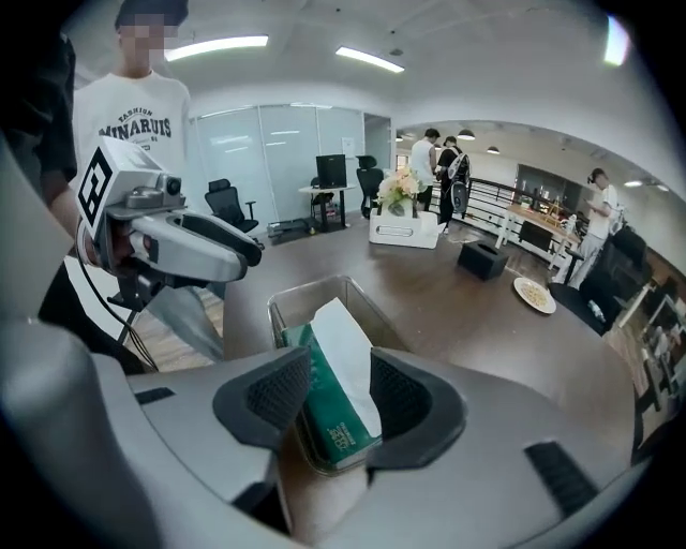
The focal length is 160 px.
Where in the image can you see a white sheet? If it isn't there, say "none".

<345, 343>

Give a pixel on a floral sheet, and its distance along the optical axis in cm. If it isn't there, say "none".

none

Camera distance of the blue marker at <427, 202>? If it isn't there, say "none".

none

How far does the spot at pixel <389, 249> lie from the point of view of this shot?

Close to 54.9 cm.

